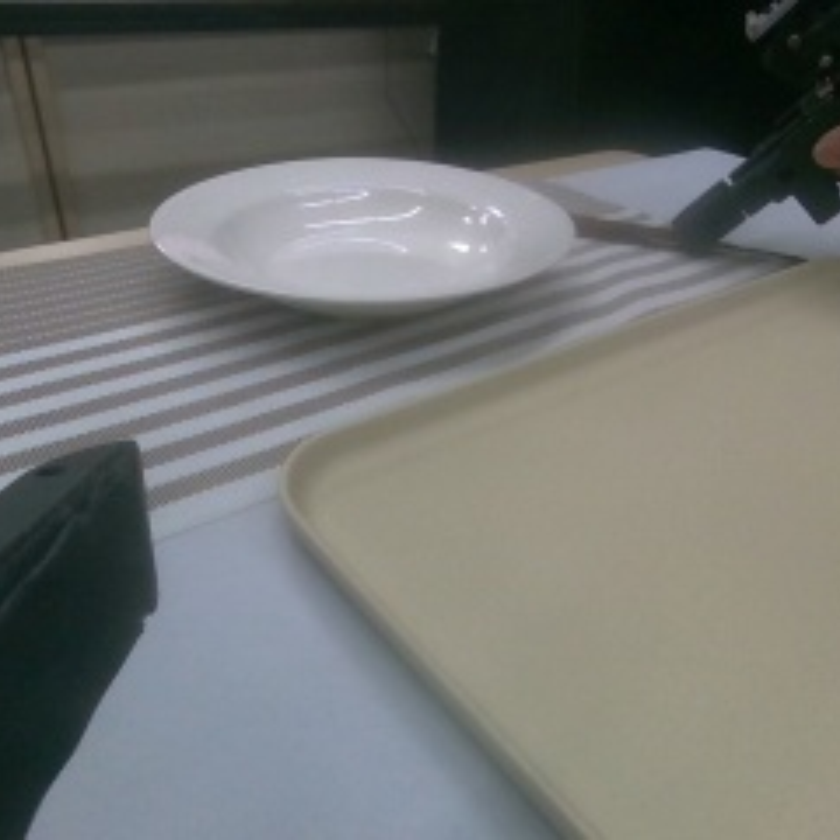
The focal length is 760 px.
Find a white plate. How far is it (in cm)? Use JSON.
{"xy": [341, 236], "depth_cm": 44.2}
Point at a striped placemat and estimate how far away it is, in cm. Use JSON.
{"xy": [57, 358], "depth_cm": 32.4}
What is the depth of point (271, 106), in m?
1.585
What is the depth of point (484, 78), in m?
1.461
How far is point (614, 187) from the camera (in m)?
0.580
